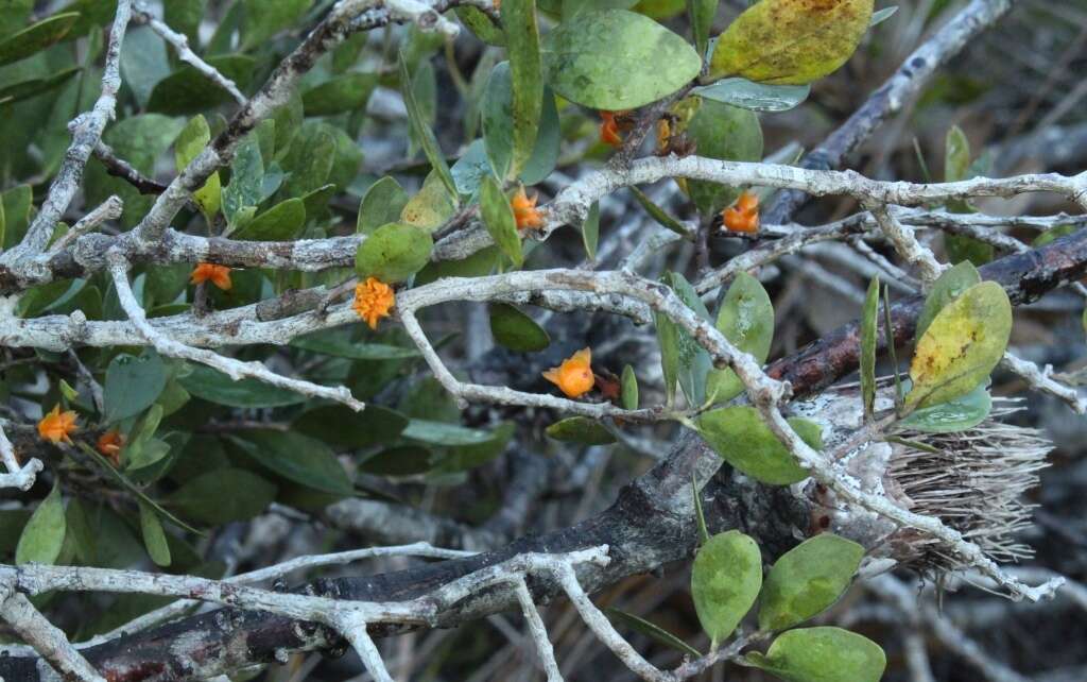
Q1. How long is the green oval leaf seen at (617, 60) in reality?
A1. ~4.2 cm

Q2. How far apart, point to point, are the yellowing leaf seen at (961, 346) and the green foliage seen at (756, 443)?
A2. ~6.1 cm

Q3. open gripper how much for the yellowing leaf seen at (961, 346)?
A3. ~2.0 cm

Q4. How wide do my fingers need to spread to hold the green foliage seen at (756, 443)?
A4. ~1.6 cm

